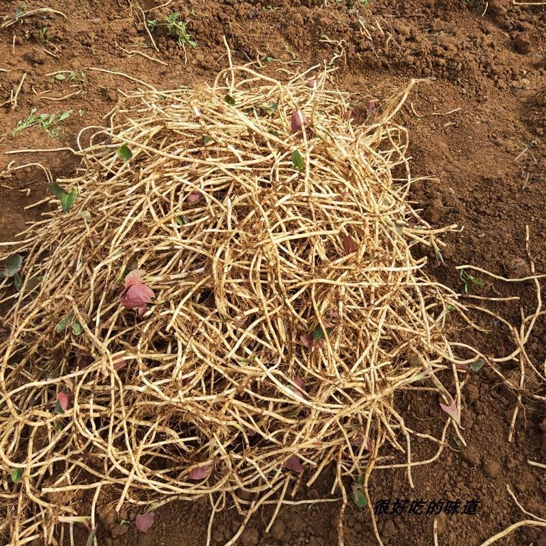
- the purple-red leaf located at column 136, row 297 camera range: 76 cm
- the green sprout located at column 43, row 122 z distance from camera: 108 cm
- sensor-to-spot at pixel column 53, row 129 distance: 107 cm
- larger camera distance the spot at pixel column 48, row 66 or the spot at pixel column 545, row 163: the spot at pixel column 48, row 66
- the spot at pixel column 84, row 260 distance from viewpoint: 82 cm
